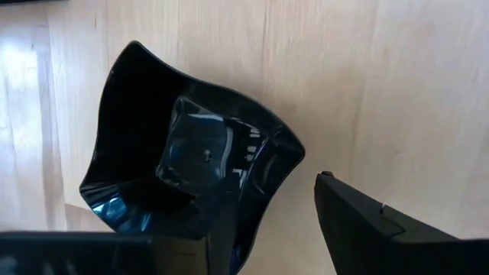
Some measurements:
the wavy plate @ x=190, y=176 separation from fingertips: 3.9 centimetres
